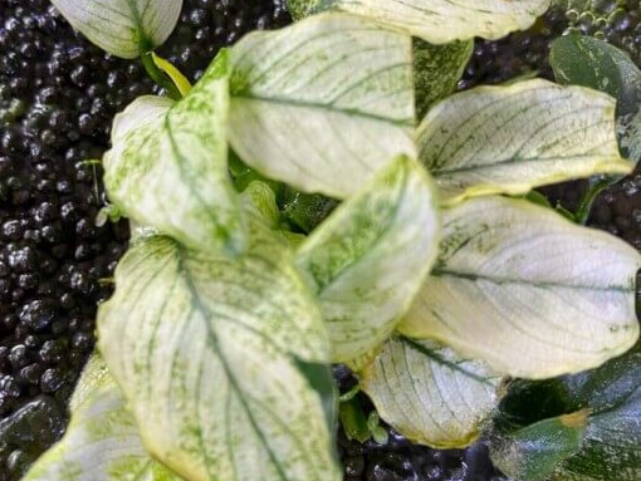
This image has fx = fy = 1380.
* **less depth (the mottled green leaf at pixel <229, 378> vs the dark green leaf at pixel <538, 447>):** The mottled green leaf
